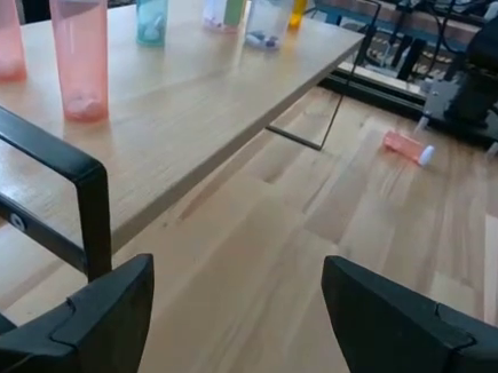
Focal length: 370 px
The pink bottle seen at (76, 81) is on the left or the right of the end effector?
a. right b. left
b
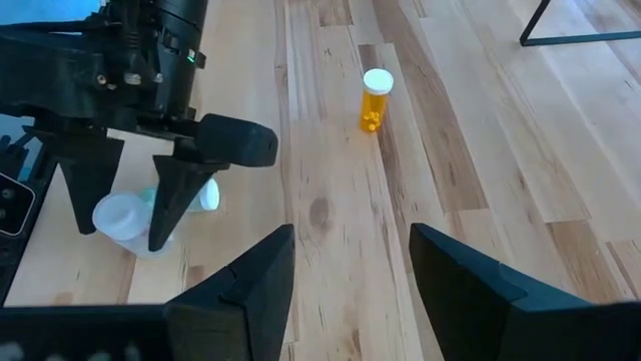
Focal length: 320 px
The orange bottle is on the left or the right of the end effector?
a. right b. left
a
